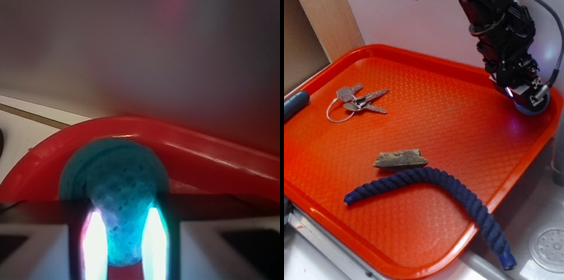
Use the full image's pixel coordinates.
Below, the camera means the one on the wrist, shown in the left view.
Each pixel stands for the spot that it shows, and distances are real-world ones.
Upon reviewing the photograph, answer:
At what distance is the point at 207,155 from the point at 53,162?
6.0 centimetres

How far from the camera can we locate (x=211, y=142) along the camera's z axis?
0.071 meters

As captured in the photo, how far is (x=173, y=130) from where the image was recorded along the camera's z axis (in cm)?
7.3

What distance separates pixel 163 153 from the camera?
0.243 ft

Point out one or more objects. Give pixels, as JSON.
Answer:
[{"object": "blue ball", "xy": [115, 192]}]

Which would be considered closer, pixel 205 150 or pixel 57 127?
pixel 205 150

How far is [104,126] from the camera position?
0.250 ft

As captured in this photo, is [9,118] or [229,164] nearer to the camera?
[229,164]

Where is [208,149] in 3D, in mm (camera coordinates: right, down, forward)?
(24, 3, 70)

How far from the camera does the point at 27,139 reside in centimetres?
10.0

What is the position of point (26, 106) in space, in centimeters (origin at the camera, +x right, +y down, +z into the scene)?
(-6.6, -2.0, 10.5)

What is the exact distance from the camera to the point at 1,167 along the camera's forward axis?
9.7cm

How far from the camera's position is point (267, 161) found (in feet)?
0.223

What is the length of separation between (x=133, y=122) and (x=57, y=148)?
0.107ft

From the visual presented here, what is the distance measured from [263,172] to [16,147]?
116 mm

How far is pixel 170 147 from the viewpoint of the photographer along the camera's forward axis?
7.2 centimetres
